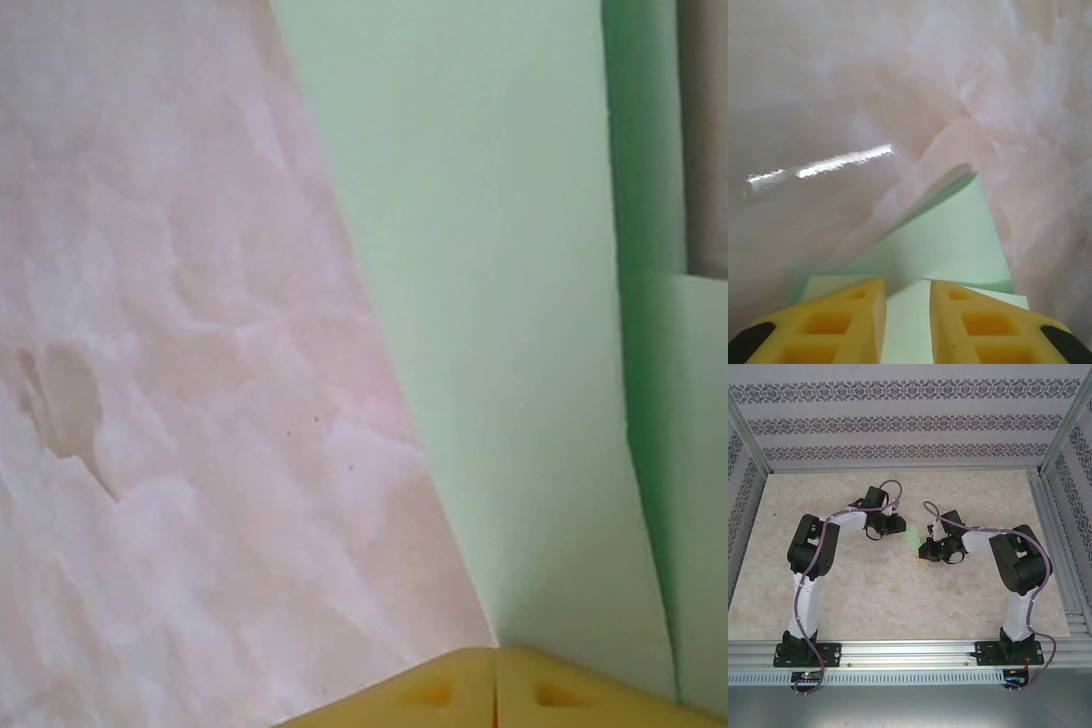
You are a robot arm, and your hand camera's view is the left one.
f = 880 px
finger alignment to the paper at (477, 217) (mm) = 3 to the left, 48 up
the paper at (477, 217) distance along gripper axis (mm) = 12
